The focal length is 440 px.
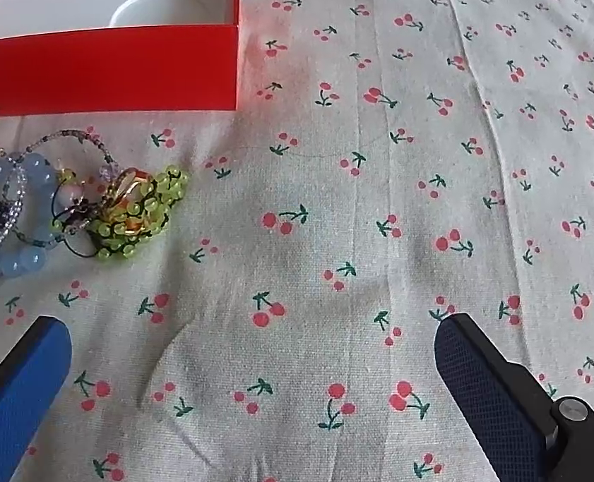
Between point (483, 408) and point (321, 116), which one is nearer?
point (483, 408)

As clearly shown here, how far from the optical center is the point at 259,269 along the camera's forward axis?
0.584ft

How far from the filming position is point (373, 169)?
200 millimetres

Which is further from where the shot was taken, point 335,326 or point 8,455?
point 335,326

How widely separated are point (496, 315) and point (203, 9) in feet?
0.671

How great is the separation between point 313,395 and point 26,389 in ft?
0.333

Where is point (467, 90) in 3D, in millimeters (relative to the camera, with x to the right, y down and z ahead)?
(101, -85, 230)

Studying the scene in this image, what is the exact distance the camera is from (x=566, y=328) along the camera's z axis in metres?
0.180

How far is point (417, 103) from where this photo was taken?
22.1cm

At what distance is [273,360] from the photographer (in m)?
0.157

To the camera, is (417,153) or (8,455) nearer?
(8,455)

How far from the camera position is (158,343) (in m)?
0.158

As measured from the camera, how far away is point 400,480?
0.142 metres

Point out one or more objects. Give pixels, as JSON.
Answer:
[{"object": "blue bead bracelet", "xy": [19, 212]}]

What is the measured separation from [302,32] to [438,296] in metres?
0.168

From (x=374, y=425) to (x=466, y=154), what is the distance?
0.139m

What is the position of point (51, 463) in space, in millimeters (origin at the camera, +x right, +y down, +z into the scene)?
(-88, 86, 128)

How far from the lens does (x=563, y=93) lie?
24.4 centimetres
